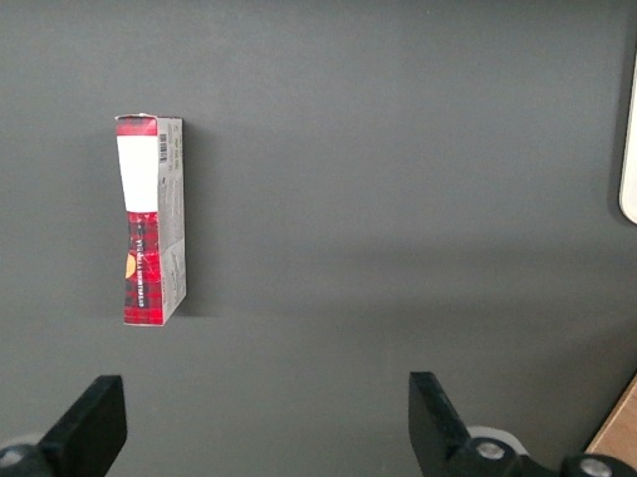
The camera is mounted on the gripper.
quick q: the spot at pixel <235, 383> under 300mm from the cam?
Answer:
no
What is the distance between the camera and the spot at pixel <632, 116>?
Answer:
542mm
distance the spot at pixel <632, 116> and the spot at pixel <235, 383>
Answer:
546mm
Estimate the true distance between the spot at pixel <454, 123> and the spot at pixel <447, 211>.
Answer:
98mm
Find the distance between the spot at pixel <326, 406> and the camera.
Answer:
608mm
